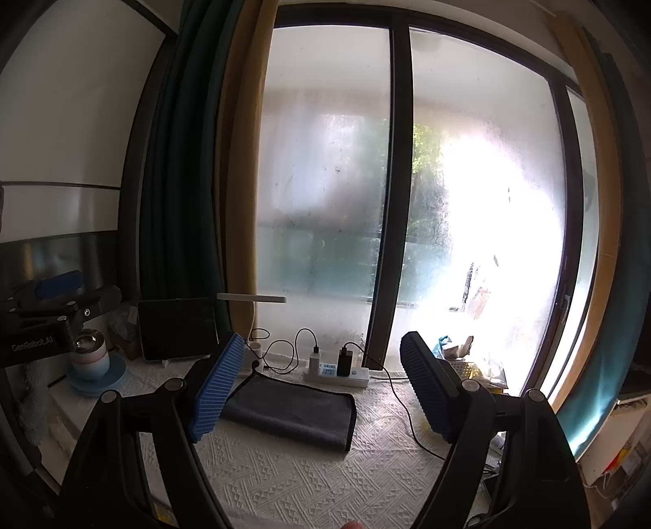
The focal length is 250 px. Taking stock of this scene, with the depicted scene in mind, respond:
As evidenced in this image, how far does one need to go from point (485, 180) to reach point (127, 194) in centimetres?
118.2

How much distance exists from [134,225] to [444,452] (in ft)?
3.468

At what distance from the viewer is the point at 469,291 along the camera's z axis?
0.771 m

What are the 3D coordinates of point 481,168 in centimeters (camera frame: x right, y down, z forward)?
(55.8, -34.5, 69.3)

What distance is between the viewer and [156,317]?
61.5 centimetres

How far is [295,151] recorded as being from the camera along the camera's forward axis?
0.791 m

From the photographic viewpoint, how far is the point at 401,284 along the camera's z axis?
79.6 centimetres

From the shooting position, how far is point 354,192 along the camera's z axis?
793mm

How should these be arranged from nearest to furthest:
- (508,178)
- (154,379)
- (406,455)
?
1. (406,455)
2. (154,379)
3. (508,178)

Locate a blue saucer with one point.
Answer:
[101, 386]

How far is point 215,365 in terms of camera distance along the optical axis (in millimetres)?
87

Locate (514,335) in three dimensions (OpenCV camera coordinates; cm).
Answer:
(78.8, 27.8, 77.6)

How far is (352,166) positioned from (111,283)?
0.865 metres

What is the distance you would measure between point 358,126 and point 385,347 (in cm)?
76.5

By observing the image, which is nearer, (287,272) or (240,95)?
(240,95)

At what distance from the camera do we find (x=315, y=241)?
0.840 meters

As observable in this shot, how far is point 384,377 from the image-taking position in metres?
0.702

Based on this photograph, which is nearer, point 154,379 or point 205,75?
point 154,379
